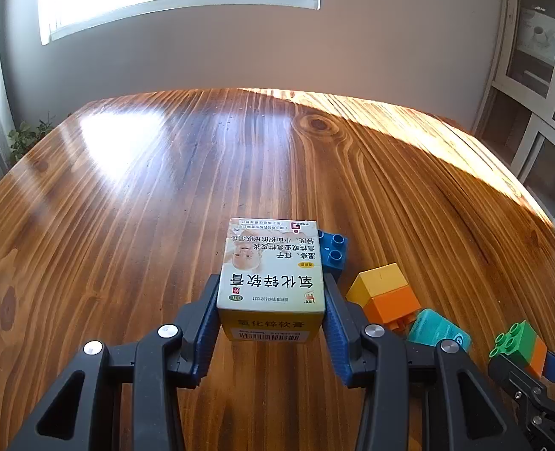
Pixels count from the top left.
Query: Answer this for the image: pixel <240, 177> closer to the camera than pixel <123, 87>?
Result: yes
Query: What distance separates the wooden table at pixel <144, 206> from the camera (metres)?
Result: 0.231 m
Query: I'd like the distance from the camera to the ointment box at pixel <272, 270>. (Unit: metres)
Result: 0.108 m
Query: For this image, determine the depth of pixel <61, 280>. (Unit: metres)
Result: 0.160 m
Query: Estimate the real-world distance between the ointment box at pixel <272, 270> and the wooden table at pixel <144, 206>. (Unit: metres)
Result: 0.180 m
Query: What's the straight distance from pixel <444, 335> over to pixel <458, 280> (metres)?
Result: 0.078 m
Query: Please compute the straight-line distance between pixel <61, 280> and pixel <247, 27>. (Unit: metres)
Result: 1.037 m
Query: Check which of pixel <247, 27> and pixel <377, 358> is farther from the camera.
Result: pixel <247, 27>
